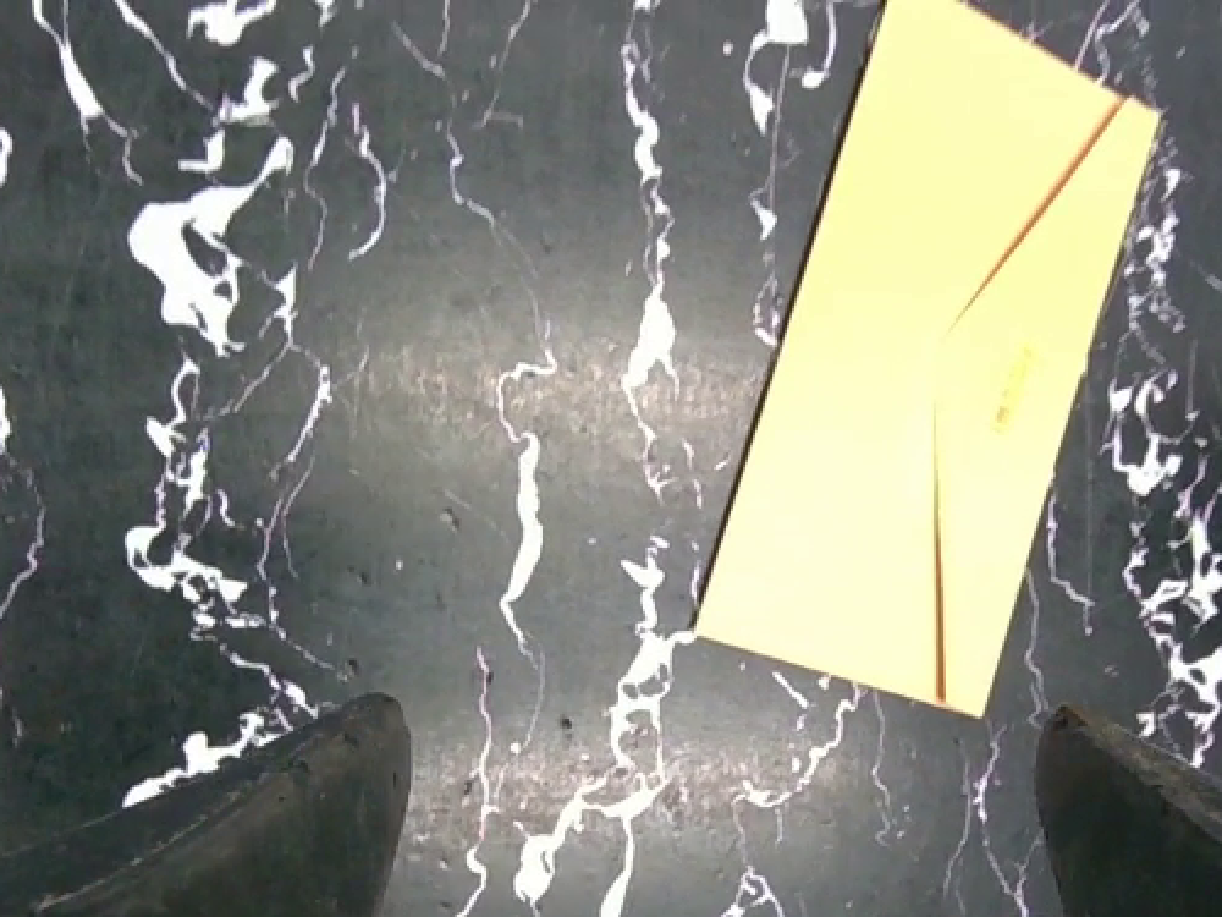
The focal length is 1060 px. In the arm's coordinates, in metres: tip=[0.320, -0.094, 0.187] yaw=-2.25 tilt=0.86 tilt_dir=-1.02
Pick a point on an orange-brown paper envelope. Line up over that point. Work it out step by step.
Orange-brown paper envelope: pixel (988, 169)
Spot straight below the gripper: (511, 610)
Offset right in the picture ≈ 0.156 m
Offset up in the picture ≈ 0.143 m
Picture right, in the arm's axes = (cos(yaw), sin(yaw)) = (cos(-2.25), sin(-2.25)) = (-0.628, -0.778)
Picture up, in the arm's axes = (-sin(yaw), cos(yaw)) = (0.778, -0.628)
Move = offset right * picture right + offset up * picture up = 0.156 * (-0.628, -0.778) + 0.143 * (0.778, -0.628) = (0.013, -0.211) m
Goal = tip + move = (0.320, -0.094) + (0.013, -0.211) = (0.333, -0.305) m
Distance to move = sqrt(0.013^2 + (-0.211)^2) = 0.211 m
Lined up to begin with (within 0.02 m)? 0.211 >= 0.02, so no
